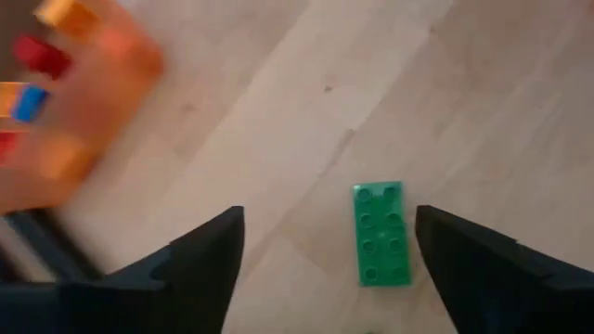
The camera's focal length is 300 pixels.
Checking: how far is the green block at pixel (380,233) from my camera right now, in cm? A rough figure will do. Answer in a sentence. The camera sees the green block at pixel (380,233) at a depth of 19 cm.
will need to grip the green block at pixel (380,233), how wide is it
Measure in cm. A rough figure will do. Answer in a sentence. Side to side, the width of the green block at pixel (380,233) is about 3 cm.
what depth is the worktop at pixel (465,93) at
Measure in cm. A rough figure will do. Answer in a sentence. The camera is separated from the worktop at pixel (465,93) by 21 cm.
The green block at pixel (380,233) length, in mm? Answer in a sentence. In real life, the green block at pixel (380,233) is about 65 mm long.
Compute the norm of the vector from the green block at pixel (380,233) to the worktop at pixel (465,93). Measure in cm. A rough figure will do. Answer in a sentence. The distance of the green block at pixel (380,233) from the worktop at pixel (465,93) is about 11 cm.
